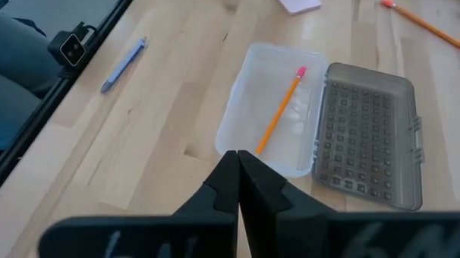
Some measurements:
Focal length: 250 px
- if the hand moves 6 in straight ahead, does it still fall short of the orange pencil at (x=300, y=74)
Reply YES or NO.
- YES
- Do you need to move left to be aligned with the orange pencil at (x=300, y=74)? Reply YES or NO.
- NO
